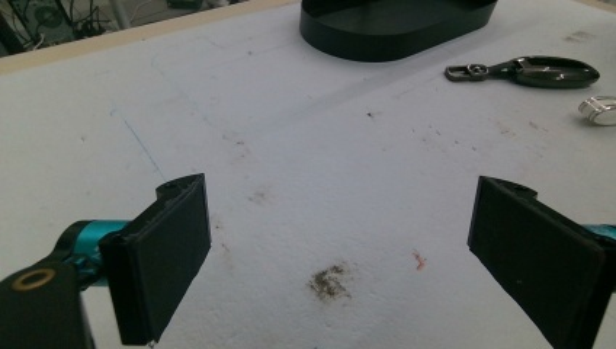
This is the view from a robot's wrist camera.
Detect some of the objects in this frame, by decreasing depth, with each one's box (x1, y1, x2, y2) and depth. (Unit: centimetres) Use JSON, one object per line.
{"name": "black oval tray", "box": [301, 0, 497, 61], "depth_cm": 41.3}
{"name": "black carabiner tool", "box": [445, 57, 600, 89], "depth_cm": 32.2}

